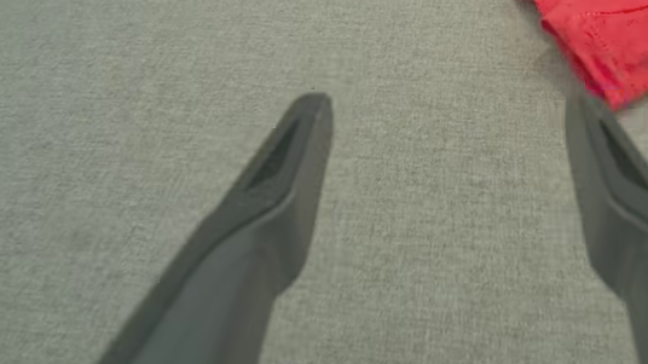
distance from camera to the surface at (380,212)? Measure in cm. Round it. The depth is 20 centimeters.
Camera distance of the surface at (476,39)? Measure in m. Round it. Close to 0.26 meters.
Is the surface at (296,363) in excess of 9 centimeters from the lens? Yes
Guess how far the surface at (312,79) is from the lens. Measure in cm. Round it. Roughly 25 centimeters from the viewpoint.
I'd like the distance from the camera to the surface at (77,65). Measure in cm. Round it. About 28 centimeters from the camera.
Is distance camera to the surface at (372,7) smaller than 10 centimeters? No
